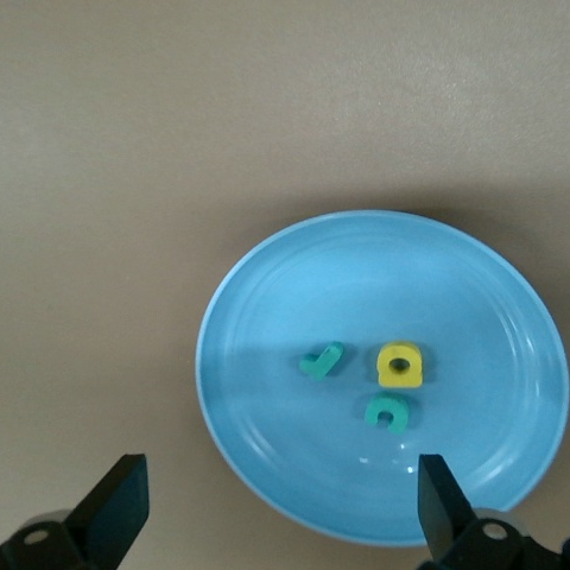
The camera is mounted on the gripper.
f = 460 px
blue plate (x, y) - (285, 297)
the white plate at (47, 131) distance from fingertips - Not in this picture
